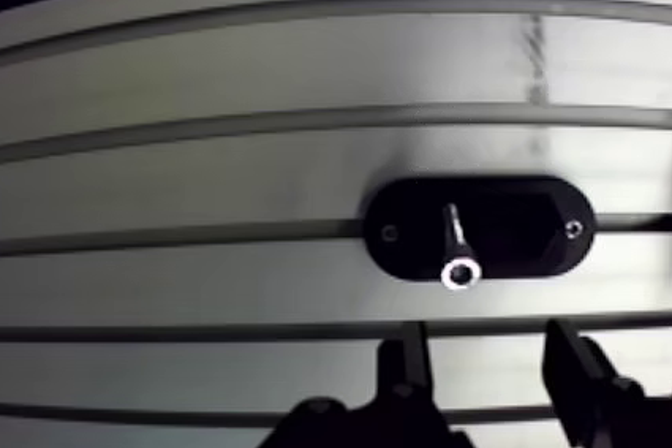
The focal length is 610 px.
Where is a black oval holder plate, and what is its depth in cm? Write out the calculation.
Position in the image: (519, 208)
Edge pixels: (362, 228), (595, 228)
Size in pixels = 595 - 362 = 233 px
True size: about 10.4 cm
Distance = focal length * true size / size in pixels = 610 * 10.4 / 233 = 27.2 cm
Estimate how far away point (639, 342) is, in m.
0.29
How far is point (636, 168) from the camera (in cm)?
26.2
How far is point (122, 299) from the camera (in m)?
0.29
